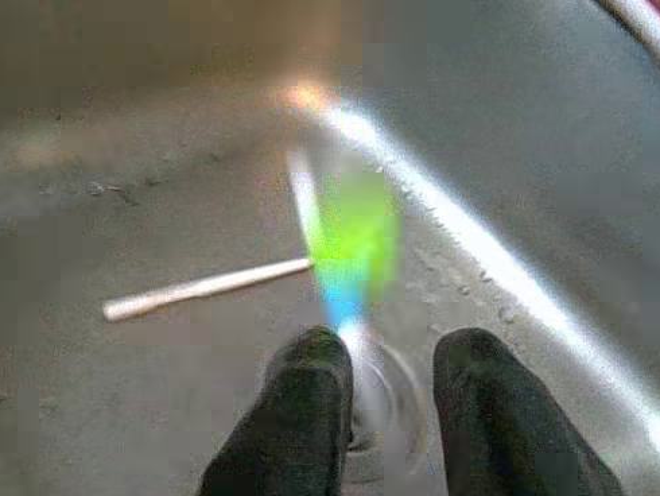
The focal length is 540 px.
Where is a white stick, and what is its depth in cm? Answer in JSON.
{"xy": [123, 309], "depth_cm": 25.0}
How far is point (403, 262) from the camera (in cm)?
32.4
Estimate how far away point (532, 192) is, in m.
0.30
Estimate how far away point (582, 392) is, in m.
0.32
